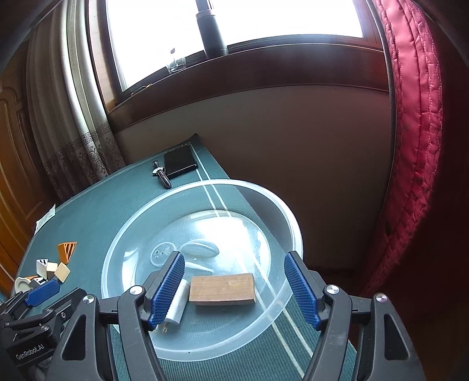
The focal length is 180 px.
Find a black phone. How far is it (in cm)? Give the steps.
Position in the image: (179, 160)
Edge pixels: (164, 167), (193, 156)
Span in the image = √((193 − 164)² + (167 − 156)²) = 31 px
Actual span ≈ 7.3 cm
Distance from the camera = focal length × actual span ÷ span in the image = 180 × 7.3 ÷ 31 = 42.4 cm
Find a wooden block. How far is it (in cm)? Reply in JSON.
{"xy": [212, 290], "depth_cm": 14.8}
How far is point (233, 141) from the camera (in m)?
0.516
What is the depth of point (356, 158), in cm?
40.3
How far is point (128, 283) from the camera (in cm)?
17.5
